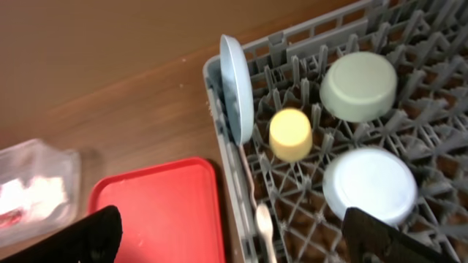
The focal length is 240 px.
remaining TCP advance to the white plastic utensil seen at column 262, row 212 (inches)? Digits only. 8.5
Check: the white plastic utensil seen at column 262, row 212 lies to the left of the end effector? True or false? False.
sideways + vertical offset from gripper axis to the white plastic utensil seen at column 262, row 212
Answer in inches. 1.8 to the right and 8.0 down
